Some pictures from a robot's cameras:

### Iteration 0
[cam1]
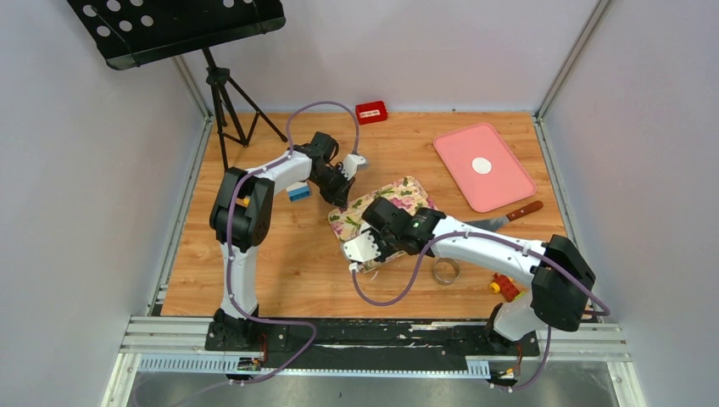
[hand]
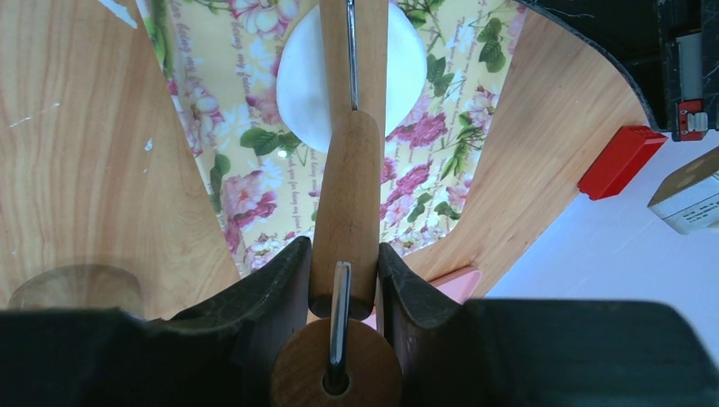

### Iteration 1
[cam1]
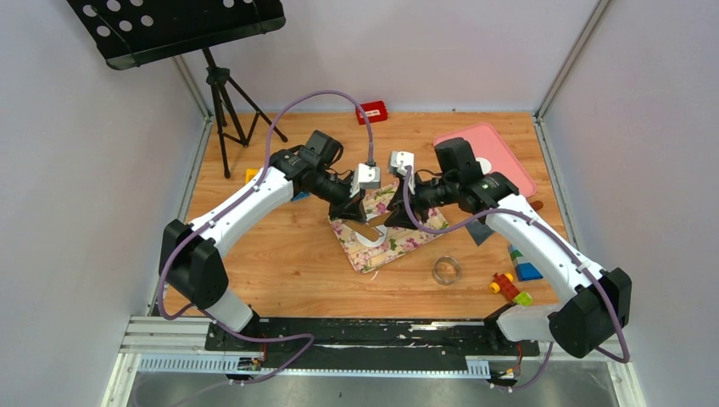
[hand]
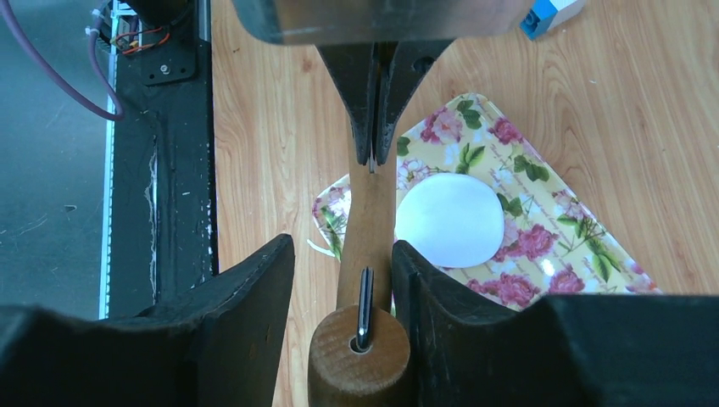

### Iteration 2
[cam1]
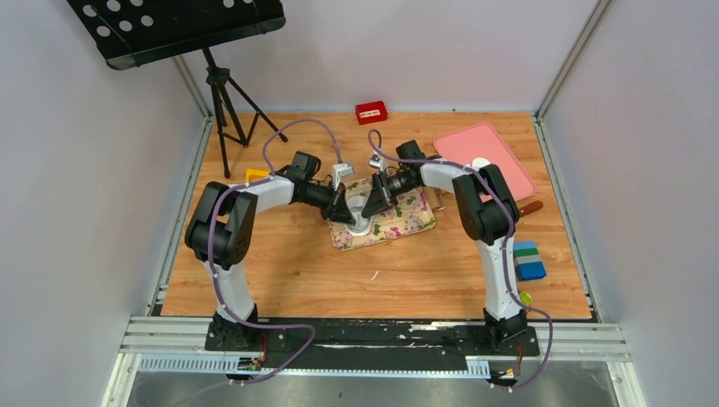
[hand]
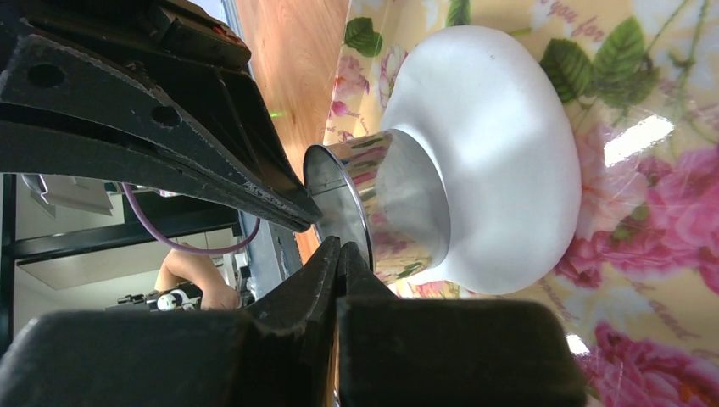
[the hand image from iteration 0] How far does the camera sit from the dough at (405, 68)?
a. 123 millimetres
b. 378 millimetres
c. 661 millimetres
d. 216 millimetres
d. 216 millimetres
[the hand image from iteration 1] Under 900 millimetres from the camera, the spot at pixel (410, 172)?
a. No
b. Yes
b. Yes
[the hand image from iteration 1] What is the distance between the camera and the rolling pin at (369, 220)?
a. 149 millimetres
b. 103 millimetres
a. 149 millimetres
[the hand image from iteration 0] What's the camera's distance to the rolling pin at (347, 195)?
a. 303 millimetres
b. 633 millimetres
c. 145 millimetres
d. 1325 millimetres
c. 145 millimetres
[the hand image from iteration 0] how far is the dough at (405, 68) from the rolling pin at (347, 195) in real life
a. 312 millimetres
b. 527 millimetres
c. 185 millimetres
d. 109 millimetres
d. 109 millimetres
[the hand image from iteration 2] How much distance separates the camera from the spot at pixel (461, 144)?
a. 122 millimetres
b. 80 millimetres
a. 122 millimetres
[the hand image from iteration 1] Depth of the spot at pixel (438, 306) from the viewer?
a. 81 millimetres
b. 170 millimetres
a. 81 millimetres
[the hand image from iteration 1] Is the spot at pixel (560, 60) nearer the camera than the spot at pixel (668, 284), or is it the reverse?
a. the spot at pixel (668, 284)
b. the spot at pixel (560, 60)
a. the spot at pixel (668, 284)
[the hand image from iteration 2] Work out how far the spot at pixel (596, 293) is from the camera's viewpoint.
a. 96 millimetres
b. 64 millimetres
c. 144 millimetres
a. 96 millimetres
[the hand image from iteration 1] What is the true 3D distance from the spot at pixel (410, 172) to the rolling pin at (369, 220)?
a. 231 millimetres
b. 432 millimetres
a. 231 millimetres
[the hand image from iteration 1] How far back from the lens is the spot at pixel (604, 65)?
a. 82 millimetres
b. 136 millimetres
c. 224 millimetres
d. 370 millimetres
d. 370 millimetres
